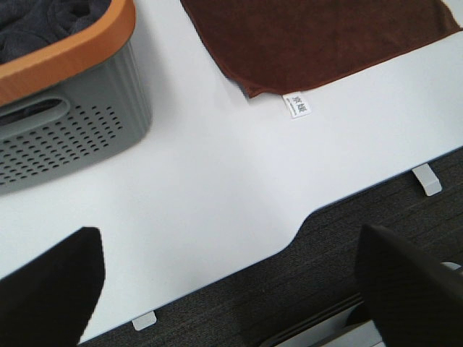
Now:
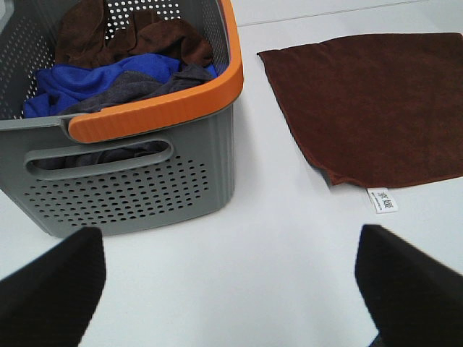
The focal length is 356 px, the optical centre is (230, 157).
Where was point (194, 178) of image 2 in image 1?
[104, 121]
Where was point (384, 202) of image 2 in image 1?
[298, 106]
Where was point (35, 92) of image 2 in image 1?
out of view
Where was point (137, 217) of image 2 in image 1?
[49, 168]
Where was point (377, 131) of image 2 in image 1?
[288, 28]
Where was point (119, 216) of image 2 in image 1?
[28, 172]
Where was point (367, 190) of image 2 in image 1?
[283, 97]
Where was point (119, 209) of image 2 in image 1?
[26, 166]
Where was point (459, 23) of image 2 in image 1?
out of view
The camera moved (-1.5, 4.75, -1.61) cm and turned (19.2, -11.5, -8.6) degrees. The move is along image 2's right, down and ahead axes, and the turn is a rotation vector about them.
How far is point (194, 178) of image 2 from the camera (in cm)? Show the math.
Same point in image 1: (104, 121)
Lens distortion: small
Without the rotation = (104, 121) rotated by (-19.2, 11.5, 8.6) degrees = (177, 228)
Disparity in y = 228 − 178 = 50 px
Pixels from centre = 228 − 157 = 71 px
Depth = (focal length × move down − pixels from centre × move ahead) / disparity = (356 × 4.75 − 71 × (-1.61)) / 50 = (1691 − (-114.31)) / 50 = 1805.31 / 50 = 36.1 cm
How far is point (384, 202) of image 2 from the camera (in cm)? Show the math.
Same point in image 1: (298, 106)
Lens distortion: small
Without the rotation = (298, 106) rotated by (-19.2, 11.5, 8.6) degrees = (376, 245)
Disparity in y = 245 − 202 = 43 px
Pixels from centre = 245 − 157 = 88 px
Depth = (focal length × move down − pixels from centre × move ahead) / disparity = (356 × 4.75 − 88 × (-1.61)) / 43 = (1691 − (-141.68)) / 43 = 1832.68 / 43 = 42.6 cm
